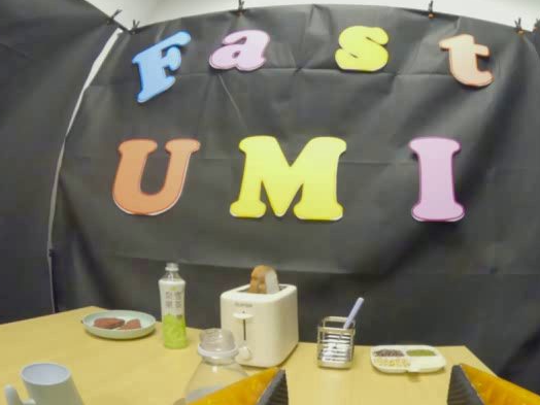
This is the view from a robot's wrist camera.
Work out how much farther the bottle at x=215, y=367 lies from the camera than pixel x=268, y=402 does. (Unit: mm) 105 millimeters
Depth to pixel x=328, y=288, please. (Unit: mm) 871 millimeters
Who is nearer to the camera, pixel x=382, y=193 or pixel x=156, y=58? pixel x=382, y=193
